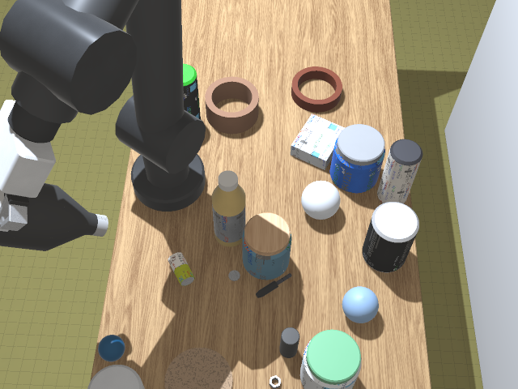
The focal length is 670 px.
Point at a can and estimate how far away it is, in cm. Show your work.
Position in the image: (390, 237)
Edge pixels: (367, 229), (412, 244)
Size in pixels = sqrt((412 - 367)**2 + (244 - 229)**2) = 47 px
True size ~ 7.2 cm
Distance = focal length * true size / size in pixels = 670 * 7.2 / 47 = 102.6 cm
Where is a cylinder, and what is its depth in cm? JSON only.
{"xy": [289, 342], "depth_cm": 97.8}
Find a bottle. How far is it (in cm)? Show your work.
Position in the image: (228, 210)
Edge pixels: (213, 208), (245, 208)
Size in pixels = 245 - 213 = 32 px
True size ~ 5.1 cm
Distance = focal length * true size / size in pixels = 670 * 5.1 / 32 = 106.8 cm
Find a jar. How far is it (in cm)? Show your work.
Position in the image: (330, 361)
Edge pixels: (303, 359), (361, 359)
Size in pixels = 361 - 303 = 58 px
True size ~ 8.1 cm
Distance = focal length * true size / size in pixels = 670 * 8.1 / 58 = 93.6 cm
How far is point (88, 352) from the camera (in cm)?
182.7
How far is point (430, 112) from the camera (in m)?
2.316
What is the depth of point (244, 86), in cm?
126.8
